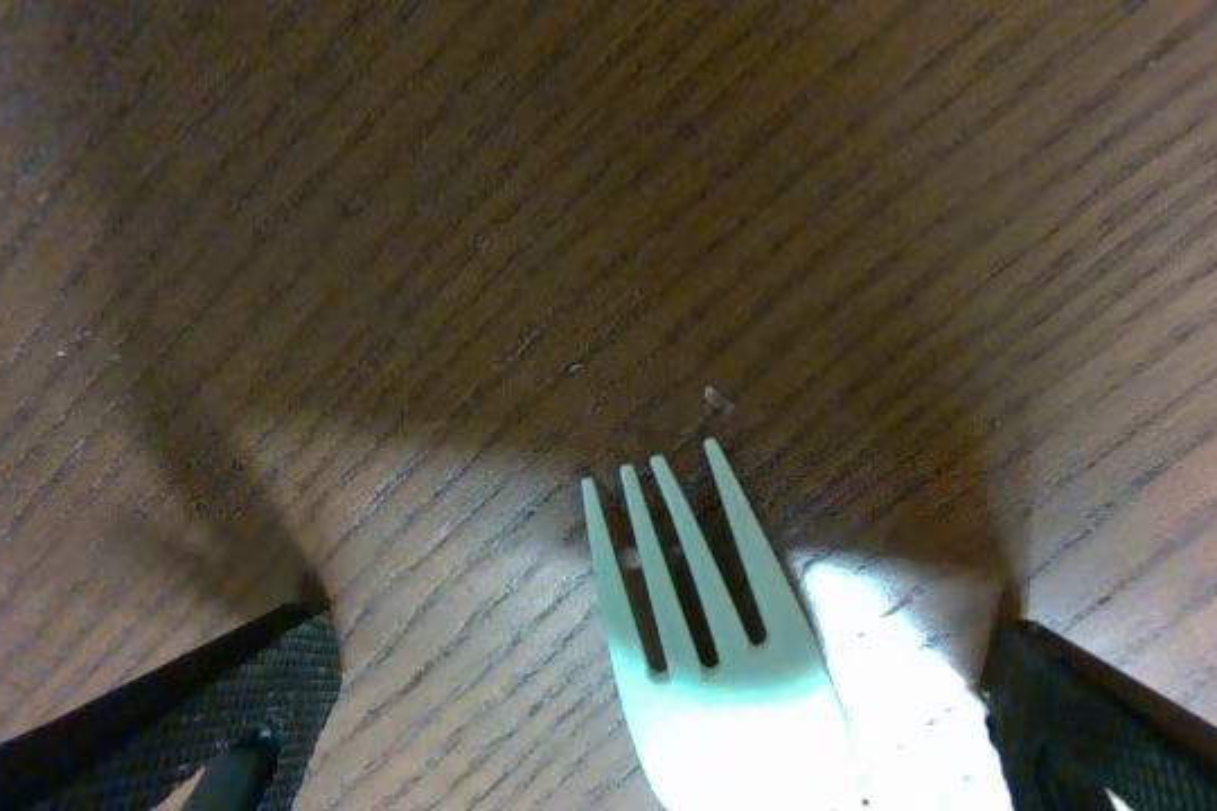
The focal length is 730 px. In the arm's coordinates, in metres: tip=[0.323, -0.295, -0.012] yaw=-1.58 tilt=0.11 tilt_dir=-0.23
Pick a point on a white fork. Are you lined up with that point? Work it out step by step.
White fork: at (735, 722)
Going straight down, the gripper lands at: (654, 670)
Gap right in the image ≈ 0.010 m
Gap up in the image ≈ -0.001 m
Image right, in the arm's axes = (cos(yaw), sin(yaw)) = (cos(-1.58), sin(-1.58)) = (-0.009, -1.000)
Image up, in the arm's axes = (-sin(yaw), cos(yaw)) = (1.000, -0.009)
Move = gap right * image right + gap up * image up = 0.010 * (-0.009, -1.000) + (-0.001) * (1.000, -0.009) = (-0.001, -0.010) m
Goal = tip + move = (0.323, -0.295) + (-0.001, -0.010) = (0.322, -0.305) m
Length of the move = sqrt((-0.001)^2 + (-0.010)^2) = 0.010 m
Lined up (within 0.02 m)? 0.010 < 0.02, so yes
